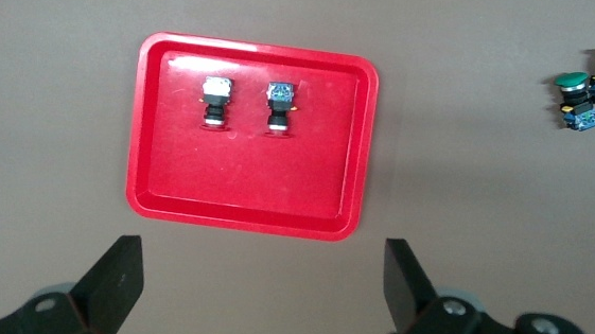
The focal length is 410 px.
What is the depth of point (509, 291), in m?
0.622
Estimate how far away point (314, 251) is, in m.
0.618
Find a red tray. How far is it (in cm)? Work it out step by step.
Pixel: (245, 177)
Endpoints: (133, 122), (368, 151)
Span in pixels = √((368 - 133)² + (151 - 122)²) = 237 px
Actual span ≈ 33.5 cm
Depth = focal length · actual span / span in pixels = 410 · 33.5 / 237 = 58.0 cm
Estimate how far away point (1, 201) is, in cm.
61.2
